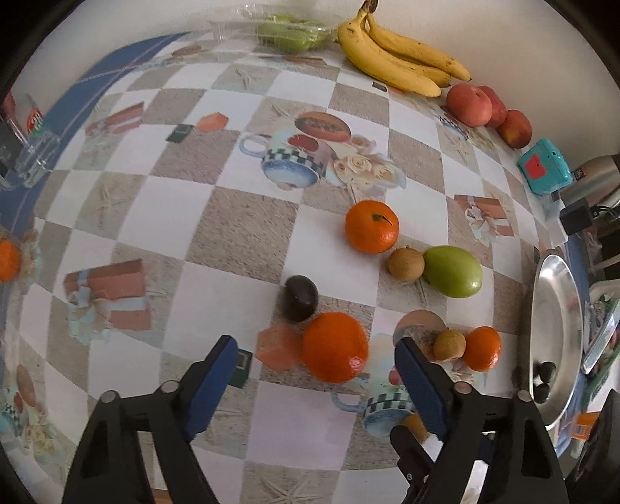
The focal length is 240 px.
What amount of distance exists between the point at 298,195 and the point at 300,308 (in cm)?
8.7

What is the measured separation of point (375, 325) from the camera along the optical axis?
0.515 feet

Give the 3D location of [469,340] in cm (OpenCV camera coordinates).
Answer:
(12.1, 5.3, 15.3)

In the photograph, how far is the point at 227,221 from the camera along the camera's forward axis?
0.155m

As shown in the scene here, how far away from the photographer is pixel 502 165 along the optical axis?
0.824ft

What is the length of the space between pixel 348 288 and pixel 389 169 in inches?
4.64

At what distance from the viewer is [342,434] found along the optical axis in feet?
0.437

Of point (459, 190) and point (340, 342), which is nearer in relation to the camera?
point (340, 342)

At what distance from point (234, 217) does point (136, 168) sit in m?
0.113

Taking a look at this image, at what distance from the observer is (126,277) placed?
5.17 inches

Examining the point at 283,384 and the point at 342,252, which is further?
the point at 342,252

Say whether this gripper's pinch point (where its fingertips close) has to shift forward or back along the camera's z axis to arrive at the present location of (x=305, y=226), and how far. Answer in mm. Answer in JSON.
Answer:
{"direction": "forward", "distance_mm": 35}

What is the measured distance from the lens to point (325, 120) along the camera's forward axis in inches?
7.69

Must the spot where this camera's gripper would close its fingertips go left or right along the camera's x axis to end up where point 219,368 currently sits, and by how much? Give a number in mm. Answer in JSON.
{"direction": "left", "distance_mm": 37}

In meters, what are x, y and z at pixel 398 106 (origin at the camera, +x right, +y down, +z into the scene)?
(0.102, -0.201, 0.223)

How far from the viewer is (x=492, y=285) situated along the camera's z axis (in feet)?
0.619

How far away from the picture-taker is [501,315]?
18.3 centimetres

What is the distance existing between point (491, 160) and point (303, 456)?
1.323 ft

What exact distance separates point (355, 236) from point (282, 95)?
17.6 centimetres

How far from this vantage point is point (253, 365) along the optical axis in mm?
136

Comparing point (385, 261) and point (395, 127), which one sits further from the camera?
point (395, 127)

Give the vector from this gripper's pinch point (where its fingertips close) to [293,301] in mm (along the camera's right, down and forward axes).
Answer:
(-11, -19, -1)

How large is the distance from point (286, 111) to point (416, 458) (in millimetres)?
291

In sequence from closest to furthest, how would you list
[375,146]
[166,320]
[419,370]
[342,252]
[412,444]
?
1. [419,370]
2. [412,444]
3. [166,320]
4. [342,252]
5. [375,146]

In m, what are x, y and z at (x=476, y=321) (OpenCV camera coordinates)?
(0.145, 0.043, 0.175)

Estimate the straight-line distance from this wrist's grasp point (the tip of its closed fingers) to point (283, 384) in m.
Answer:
0.039

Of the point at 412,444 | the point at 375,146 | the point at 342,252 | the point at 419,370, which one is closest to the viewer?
the point at 419,370
